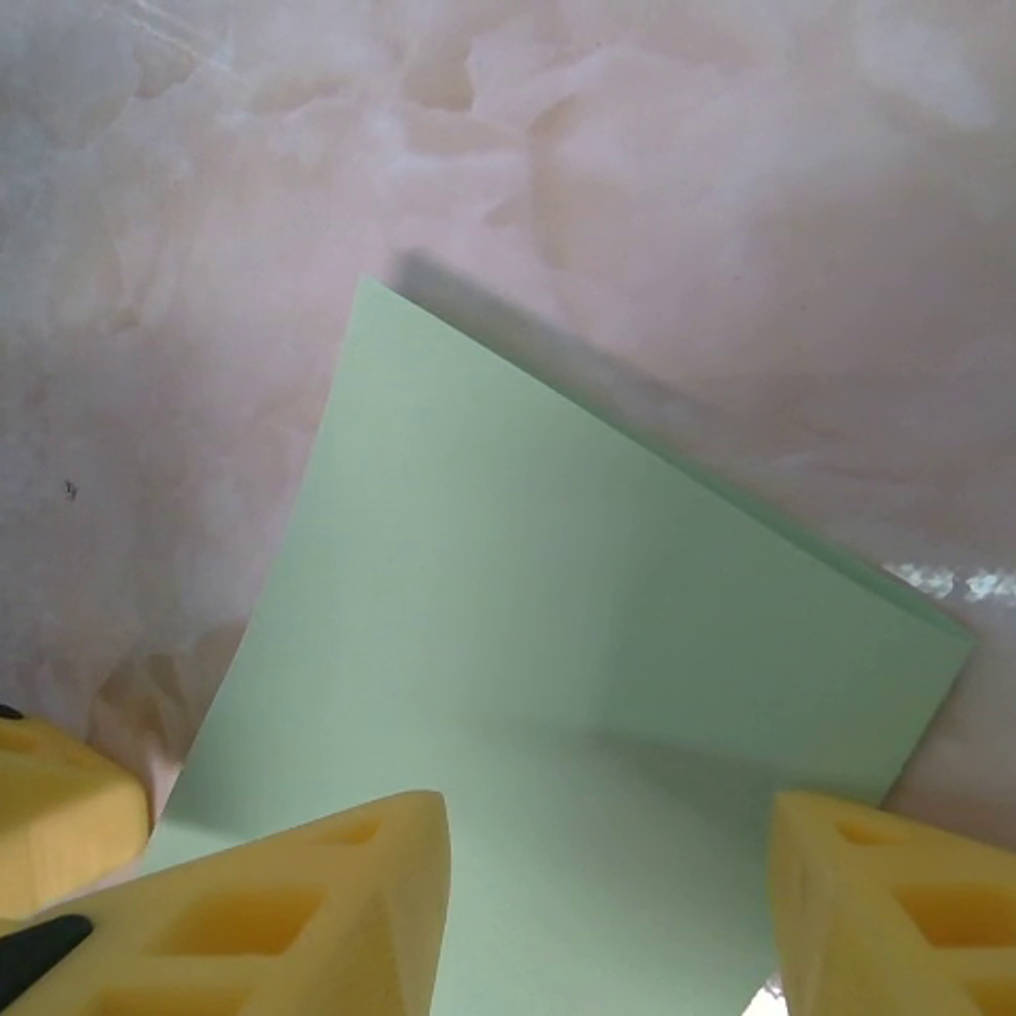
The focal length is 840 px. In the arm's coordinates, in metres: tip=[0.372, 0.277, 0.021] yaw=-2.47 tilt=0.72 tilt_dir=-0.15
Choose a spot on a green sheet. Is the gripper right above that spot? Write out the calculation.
Green sheet: pixel (532, 623)
Going straight down, the gripper lands at: (651, 809)
Gap right in the image ≈ -0.017 m
Gap up in the image ≈ 0.022 m
Image right, in the arm's axes = (cos(yaw), sin(yaw)) = (cos(-2.47), sin(-2.47)) = (-0.783, -0.622)
Image up, in the arm's axes = (-sin(yaw), cos(yaw)) = (0.622, -0.783)
Move = gap right * image right + gap up * image up = -0.017 * (-0.783, -0.622) + 0.022 * (0.622, -0.783) = (0.027, -0.007) m
New position = tip + move = (0.372, 0.277) + (0.027, -0.007) = (0.399, 0.270) m
Length of the move = sqrt(0.027^2 + (-0.007)^2) = 0.028 m
Lined up (within 0.02 m)? 0.028 >= 0.02, so no
